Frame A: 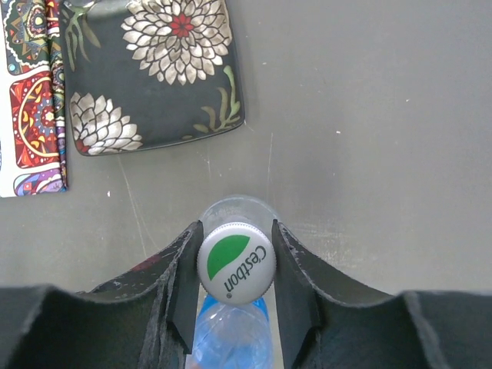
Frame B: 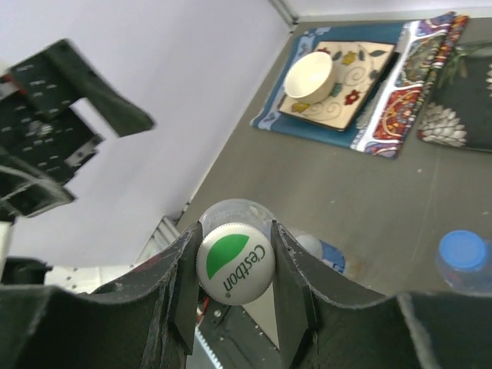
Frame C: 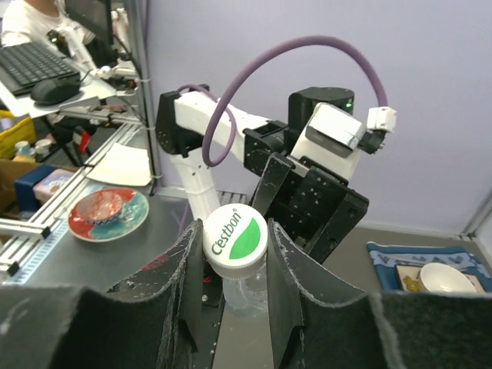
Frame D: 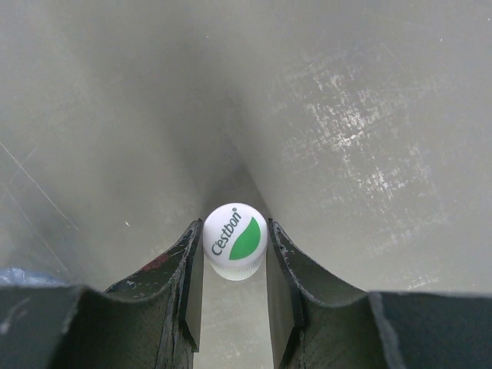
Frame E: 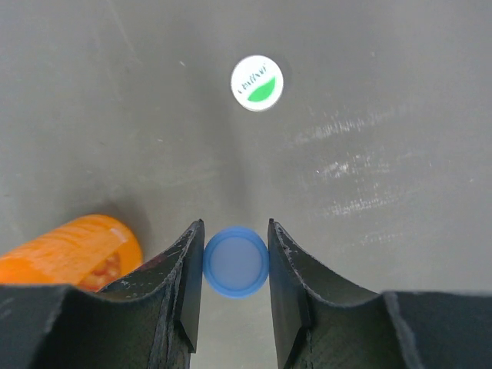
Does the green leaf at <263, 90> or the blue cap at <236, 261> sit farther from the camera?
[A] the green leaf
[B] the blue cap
A
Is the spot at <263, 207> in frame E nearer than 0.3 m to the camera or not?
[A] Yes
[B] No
A
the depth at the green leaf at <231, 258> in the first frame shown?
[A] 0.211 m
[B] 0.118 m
B
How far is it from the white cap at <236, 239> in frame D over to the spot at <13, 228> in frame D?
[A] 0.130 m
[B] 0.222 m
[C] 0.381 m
A
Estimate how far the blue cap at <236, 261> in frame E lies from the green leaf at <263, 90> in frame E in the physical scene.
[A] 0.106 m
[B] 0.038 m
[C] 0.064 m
A
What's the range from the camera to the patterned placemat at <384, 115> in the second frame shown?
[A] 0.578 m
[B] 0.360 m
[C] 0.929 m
A
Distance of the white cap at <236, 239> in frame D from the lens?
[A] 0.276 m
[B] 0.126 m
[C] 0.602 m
B
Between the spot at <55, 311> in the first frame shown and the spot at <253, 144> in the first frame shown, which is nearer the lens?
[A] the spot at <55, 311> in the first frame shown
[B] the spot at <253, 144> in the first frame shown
A
